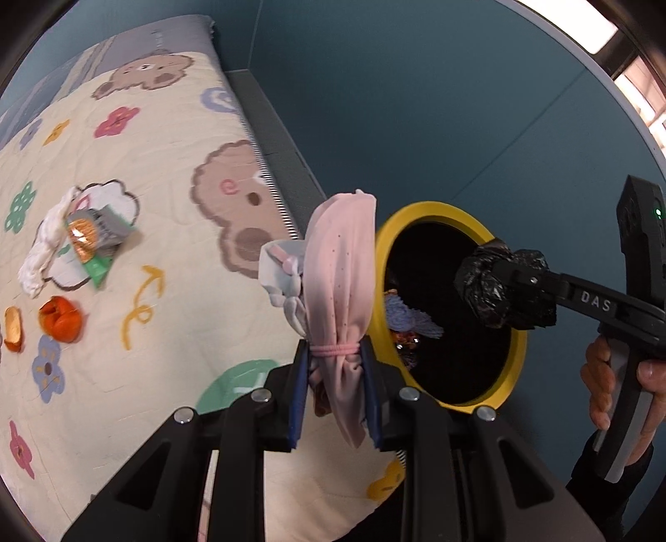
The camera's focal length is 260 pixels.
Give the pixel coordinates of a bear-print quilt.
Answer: column 175, row 258
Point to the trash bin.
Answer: column 514, row 377
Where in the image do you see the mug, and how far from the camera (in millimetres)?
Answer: I don't see a mug.
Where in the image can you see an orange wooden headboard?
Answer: I don't see any orange wooden headboard in this image.
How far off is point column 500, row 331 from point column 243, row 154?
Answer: 446mm
